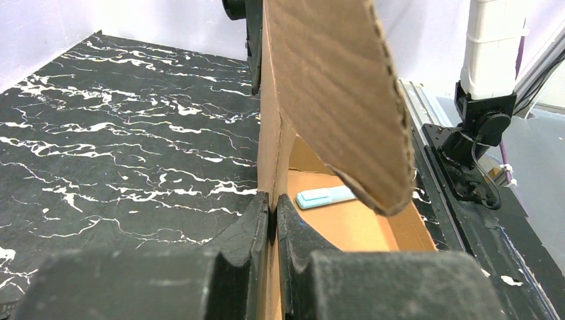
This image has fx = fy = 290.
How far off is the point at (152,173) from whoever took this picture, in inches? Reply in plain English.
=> The point at (152,173) appears at a camera distance of 15.6 in.
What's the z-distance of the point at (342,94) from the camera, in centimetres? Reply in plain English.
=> The point at (342,94) lies at roughly 7.1 cm from the camera.
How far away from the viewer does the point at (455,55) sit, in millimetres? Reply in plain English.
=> In this image, the depth of the point at (455,55) is roughly 686 mm.
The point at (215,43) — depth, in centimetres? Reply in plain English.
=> The distance between the lens and the point at (215,43) is 69.3 cm.
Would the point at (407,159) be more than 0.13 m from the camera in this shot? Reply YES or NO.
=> NO
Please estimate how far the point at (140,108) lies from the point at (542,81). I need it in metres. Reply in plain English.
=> The distance of the point at (140,108) from the point at (542,81) is about 0.880 m.
